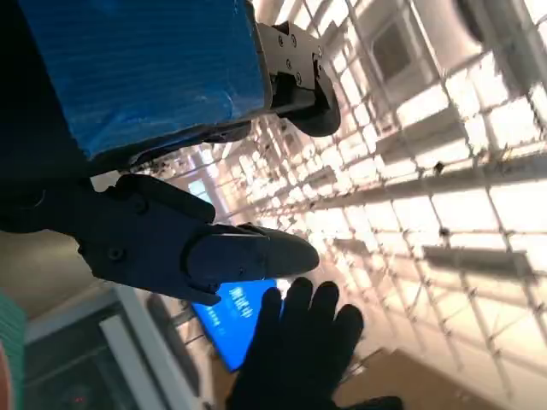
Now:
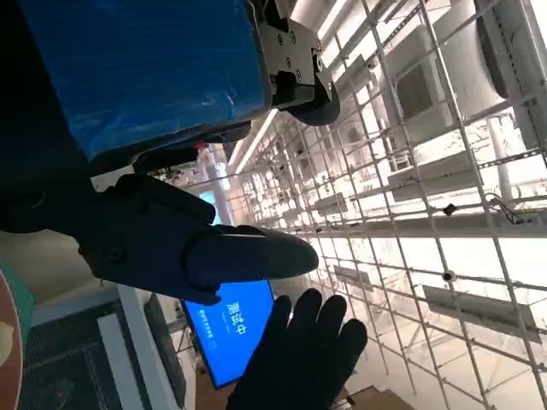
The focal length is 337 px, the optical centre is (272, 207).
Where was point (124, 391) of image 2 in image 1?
[138, 389]
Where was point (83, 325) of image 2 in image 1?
[87, 330]
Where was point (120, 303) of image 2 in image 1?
[122, 304]
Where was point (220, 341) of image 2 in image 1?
[228, 327]
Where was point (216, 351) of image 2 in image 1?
[225, 337]
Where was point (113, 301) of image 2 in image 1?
[114, 302]
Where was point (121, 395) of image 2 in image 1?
[136, 393]
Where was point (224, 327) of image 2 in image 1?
[229, 313]
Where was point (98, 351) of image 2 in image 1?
[107, 354]
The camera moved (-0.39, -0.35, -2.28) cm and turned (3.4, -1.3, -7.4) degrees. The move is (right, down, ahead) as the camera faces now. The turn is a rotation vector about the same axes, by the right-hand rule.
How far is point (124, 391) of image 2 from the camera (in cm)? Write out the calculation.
Same point in image 1: (138, 389)
Lens distortion: small
Corrected for the turn = (138, 389) rotated by (-3.4, 1.3, 7.4) degrees = (118, 395)
Disparity in x = 118 - 124 = -6 px, too small to triangulate
Depth ≈ 97.2 cm
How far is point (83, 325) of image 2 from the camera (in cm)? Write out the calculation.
Same point in image 1: (87, 330)
Lens distortion: small
Corrected for the turn = (87, 330) rotated by (-3.4, 1.3, 7.4) degrees = (77, 327)
Disparity in x = 77 - 83 = -6 px, too small to triangulate
Depth ≈ 104.2 cm
